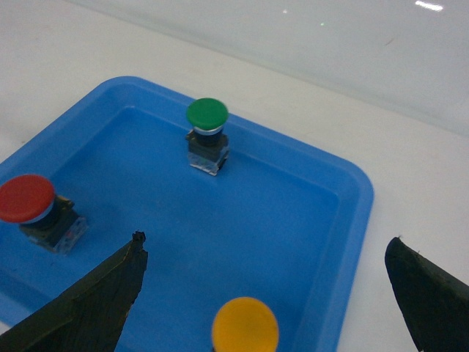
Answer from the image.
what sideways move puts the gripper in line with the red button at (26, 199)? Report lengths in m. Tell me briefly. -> About 0.161 m left, I think.
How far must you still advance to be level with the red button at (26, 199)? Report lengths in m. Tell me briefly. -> Something like 0.092 m.
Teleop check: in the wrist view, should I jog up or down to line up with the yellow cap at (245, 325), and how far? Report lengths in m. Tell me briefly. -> Roughly 0.082 m down.
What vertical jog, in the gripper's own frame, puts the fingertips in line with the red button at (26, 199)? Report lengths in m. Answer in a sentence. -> The gripper should go 0.041 m down.
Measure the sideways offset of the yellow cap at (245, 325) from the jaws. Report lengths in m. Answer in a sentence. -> It's 0.006 m left.
